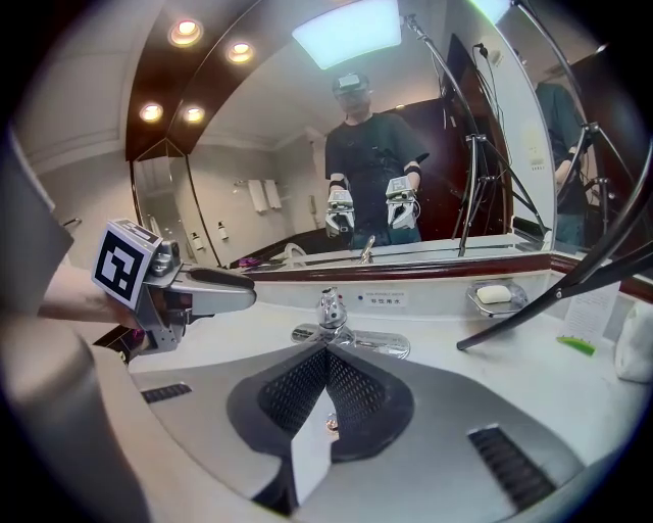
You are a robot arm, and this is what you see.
**For this image, determine the depth of pixel (393, 317).
Options: 174 millimeters | 327 millimeters**
327 millimeters

**Depth comparison between pixel (399, 345) and pixel (216, 236): which is farther?
Options: pixel (399, 345) | pixel (216, 236)**
pixel (216, 236)

**what depth is pixel (194, 338) at
Options: 422 millimeters | 257 millimeters | 1138 millimeters | 693 millimeters**
422 millimeters

**Length of the straight line joining pixel (393, 317) and pixel (306, 364)?
Options: 302 millimeters | 1217 millimeters | 607 millimeters**
302 millimeters

**Give me the range from the camera to pixel (242, 266).
Options: 2227 millimeters | 1369 millimeters**
1369 millimeters

**please estimate depth for pixel (231, 156)
Options: 744 millimeters | 1332 millimeters**
1332 millimeters

